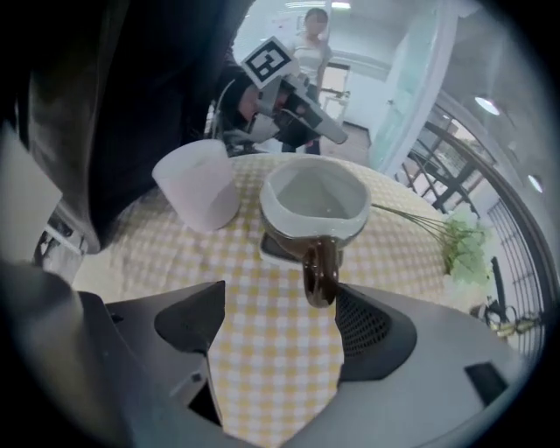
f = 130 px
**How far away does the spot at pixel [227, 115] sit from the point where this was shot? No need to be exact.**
19 centimetres.

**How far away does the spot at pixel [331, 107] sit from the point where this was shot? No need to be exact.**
247 centimetres.

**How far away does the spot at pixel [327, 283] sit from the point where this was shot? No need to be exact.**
7 centimetres.

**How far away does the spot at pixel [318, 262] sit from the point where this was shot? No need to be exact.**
8 centimetres.

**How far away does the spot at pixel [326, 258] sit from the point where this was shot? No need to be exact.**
8 centimetres.

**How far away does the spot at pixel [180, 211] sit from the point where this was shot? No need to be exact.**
13 centimetres.

